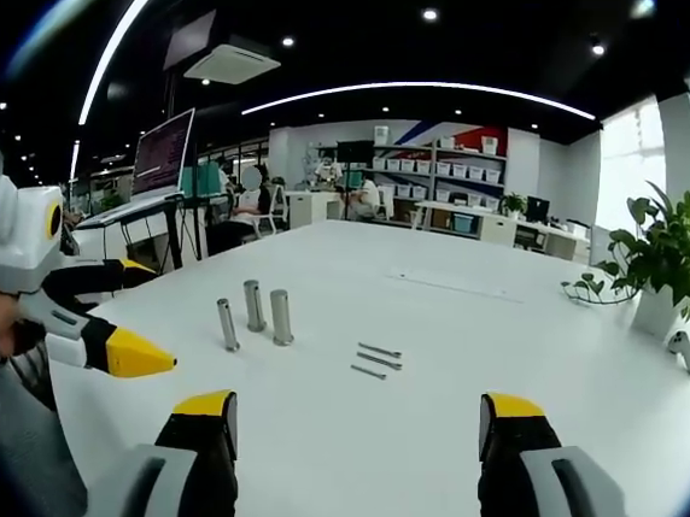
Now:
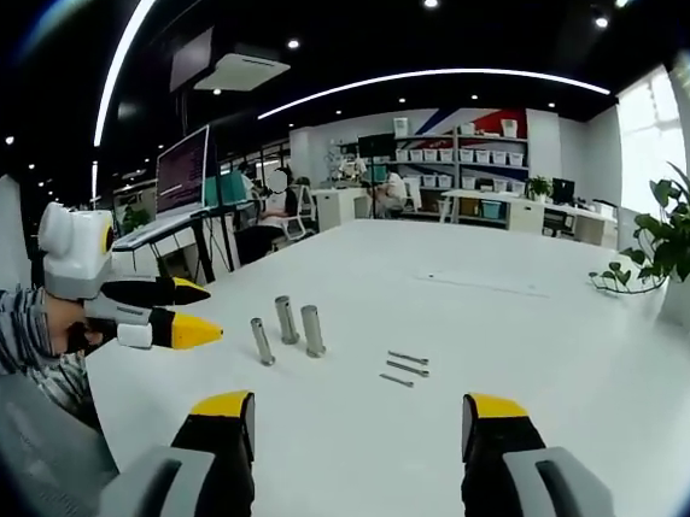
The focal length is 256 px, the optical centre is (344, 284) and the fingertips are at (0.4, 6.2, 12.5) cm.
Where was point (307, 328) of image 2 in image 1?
[275, 315]
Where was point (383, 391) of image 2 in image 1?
[355, 382]
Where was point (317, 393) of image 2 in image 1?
[285, 382]
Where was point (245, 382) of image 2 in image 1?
[211, 371]
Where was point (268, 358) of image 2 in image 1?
[233, 344]
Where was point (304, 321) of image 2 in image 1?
[273, 307]
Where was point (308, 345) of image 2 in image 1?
[275, 333]
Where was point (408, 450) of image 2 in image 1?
[384, 443]
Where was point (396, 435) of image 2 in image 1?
[370, 428]
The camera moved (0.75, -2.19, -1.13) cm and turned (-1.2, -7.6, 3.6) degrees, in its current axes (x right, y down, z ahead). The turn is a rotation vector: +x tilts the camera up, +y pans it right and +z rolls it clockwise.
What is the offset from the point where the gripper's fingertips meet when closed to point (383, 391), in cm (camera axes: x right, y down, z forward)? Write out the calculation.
Match in image 1: (355, 382)
Lens distortion: too large to triangulate
Depth ≈ 24.9 cm
Right of the camera ≈ 4.1 cm
Down from the camera ≈ 11.1 cm
From the fingertips = (right, down, depth) - fingertips = (4.1, 11.1, 24.9) - (0.4, 6.2, 12.5) = (3.7, 4.9, 12.4) cm
Between the fingers? no
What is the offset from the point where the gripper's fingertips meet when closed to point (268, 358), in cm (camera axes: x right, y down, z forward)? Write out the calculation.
Match in image 1: (233, 344)
Lens distortion: small
Corrected for the turn = (233, 344) rotated by (1.2, 7.6, -3.6) degrees = (275, 341)
Parallax in y = 341 - 358 = -17 px
Pixels from centre = 341 - 284 = 57 px
Depth = (focal length · move down - pixels from centre · move ahead) / parallax = (256 · (-2.19) - 57 · (-1.13)) / (-17) = (-560.64 - (-64.41)) / (-17) = -496.23 / (-17) = 29.2 cm
Right of the camera ≈ -9.3 cm
Down from the camera ≈ 9.0 cm
From the fingertips = (right, down, depth) - fingertips = (-9.3, 9.0, 29.2) - (0.4, 6.2, 12.5) = (-9.7, 2.8, 16.7) cm
Between the fingers? no
